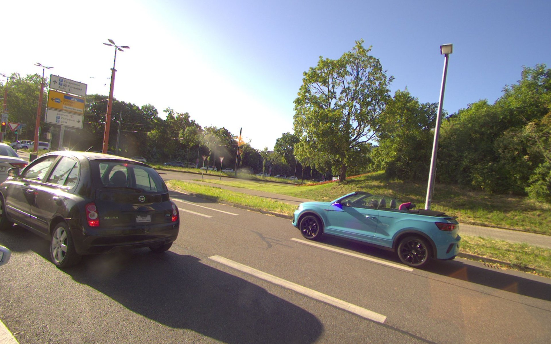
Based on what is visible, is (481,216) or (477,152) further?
(477,152)

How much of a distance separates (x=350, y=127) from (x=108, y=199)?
1807cm

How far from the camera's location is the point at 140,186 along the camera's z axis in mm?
4253

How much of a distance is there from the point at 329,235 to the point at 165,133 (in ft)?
240

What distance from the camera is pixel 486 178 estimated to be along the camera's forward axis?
17035 millimetres

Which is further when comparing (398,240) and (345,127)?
(345,127)

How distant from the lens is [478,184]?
17.4 meters

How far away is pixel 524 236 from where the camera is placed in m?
11.6

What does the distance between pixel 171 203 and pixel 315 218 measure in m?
4.11

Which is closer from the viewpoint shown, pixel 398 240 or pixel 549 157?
pixel 398 240

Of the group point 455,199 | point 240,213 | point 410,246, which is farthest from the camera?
point 455,199

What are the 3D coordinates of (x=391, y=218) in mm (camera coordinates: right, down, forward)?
(2659, 873, 6595)

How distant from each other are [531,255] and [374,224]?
17.2ft

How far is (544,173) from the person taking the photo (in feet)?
49.5

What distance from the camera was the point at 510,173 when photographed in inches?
657

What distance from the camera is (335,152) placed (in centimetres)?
2267

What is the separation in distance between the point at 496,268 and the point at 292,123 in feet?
56.4

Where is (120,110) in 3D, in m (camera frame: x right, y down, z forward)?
(-36.08, -15.44, 65.49)

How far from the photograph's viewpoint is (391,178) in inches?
886

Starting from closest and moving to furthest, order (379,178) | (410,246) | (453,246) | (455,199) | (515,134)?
(453,246) < (410,246) < (455,199) < (515,134) < (379,178)

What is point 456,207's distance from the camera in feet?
52.0

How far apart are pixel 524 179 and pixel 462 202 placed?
3.58 metres

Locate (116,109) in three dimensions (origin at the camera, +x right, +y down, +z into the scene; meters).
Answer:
(-36.35, -15.32, 64.09)
